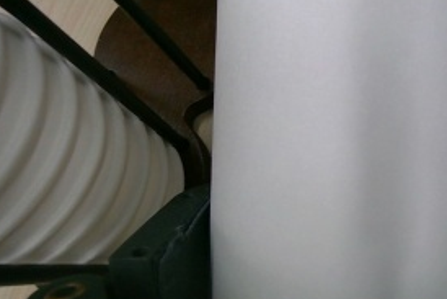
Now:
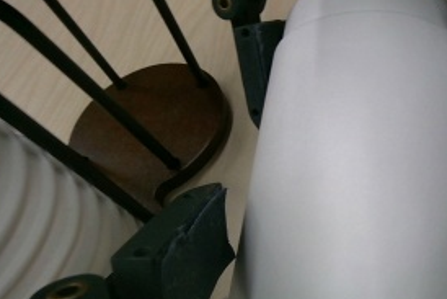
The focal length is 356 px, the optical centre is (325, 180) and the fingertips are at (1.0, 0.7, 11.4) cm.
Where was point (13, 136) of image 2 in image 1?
[28, 36]
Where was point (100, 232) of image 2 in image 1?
[127, 153]
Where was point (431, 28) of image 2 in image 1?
out of view
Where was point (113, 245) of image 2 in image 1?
[139, 170]
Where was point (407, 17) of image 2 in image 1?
out of view
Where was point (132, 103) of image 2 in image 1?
[160, 13]
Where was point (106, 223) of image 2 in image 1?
[133, 142]
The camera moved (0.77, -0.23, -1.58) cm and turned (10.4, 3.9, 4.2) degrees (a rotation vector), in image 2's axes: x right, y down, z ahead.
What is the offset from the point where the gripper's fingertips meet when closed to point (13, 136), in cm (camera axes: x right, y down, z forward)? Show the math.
In image 1: (28, 36)
Lens distortion: small
Corrected for the turn = (28, 36) rotated by (-10.4, -3.9, -4.2) degrees = (-6, 123)
Parallax in x = -6 - 13 = -19 px
Pixels from centre = -6 - 325 = -331 px
Depth = (focal length * move right - pixels from centre * move ahead) / parallax = (356 * 0.77 - (-331) * (-1.58)) / (-19) = (274.12 - 522.98) / (-19) = -248.86 / (-19) = 13.1 cm
Right of the camera = (x - centre x) * depth / focal length = (13 - 325) * 13.1 / 356 = -11.5 cm
Down from the camera = (y - centre y) * depth / focal length = (136 - 180) * 13.1 / 356 = -1.6 cm
Offset = (right, down, depth) - fingertips = (-11.5, -1.6, 13.1) - (1.0, 0.7, 11.4) = (-12.5, -2.3, 1.7) cm
Between the fingers? no
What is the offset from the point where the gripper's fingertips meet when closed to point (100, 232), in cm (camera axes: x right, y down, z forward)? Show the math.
In image 1: (127, 153)
Lens distortion: small
Corrected for the turn = (127, 153) rotated by (-10.4, -3.9, -4.2) degrees = (93, 234)
Parallax in x = 93 - 100 = -7 px, too small to triangulate
Depth: about 14.8 cm
Right of the camera: about -9.5 cm
Down from the camera: about 2.2 cm
Offset = (right, down, depth) - fingertips = (-9.5, 2.2, 14.8) - (1.0, 0.7, 11.4) = (-10.5, 1.5, 3.4) cm
Between the fingers? no
